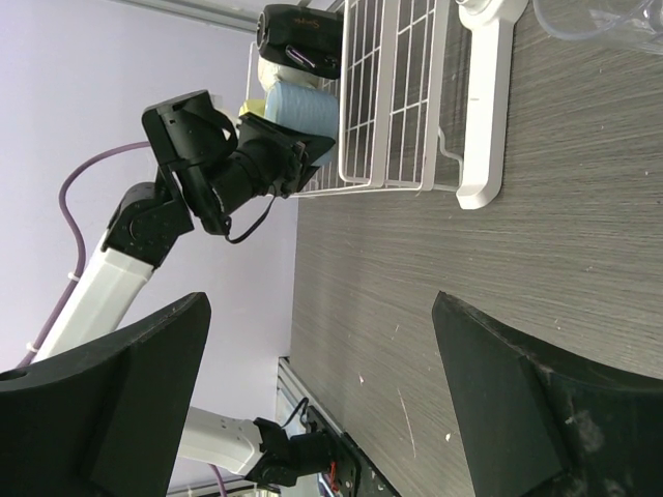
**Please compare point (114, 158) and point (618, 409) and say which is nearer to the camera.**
Point (618, 409)

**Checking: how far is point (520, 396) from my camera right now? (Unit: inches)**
3.3 inches

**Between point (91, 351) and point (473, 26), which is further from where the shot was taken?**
Point (473, 26)

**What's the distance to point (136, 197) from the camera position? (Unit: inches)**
15.4 inches

